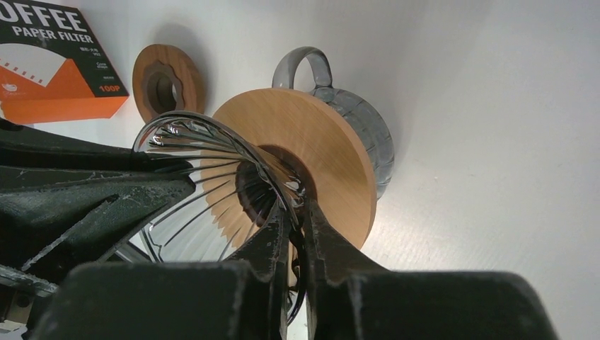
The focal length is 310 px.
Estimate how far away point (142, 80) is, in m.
0.33
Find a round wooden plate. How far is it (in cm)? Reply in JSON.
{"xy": [278, 117], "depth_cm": 15.9}
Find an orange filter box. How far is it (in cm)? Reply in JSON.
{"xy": [61, 84], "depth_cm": 32.8}
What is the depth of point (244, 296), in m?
0.04
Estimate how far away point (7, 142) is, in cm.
12.7
